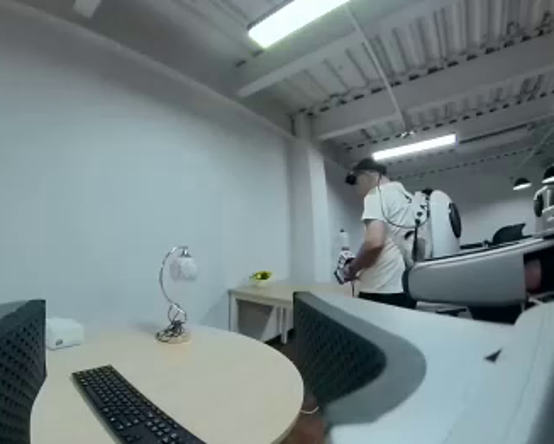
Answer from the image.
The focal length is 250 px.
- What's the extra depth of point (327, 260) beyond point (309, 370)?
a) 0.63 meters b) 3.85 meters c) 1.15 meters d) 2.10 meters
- b) 3.85 meters
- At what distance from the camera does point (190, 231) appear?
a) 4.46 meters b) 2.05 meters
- b) 2.05 meters
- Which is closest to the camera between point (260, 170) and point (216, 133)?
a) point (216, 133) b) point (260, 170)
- a) point (216, 133)
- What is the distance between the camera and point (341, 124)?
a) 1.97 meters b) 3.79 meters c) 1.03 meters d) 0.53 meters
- b) 3.79 meters
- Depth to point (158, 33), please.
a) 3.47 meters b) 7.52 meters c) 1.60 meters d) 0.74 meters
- c) 1.60 meters
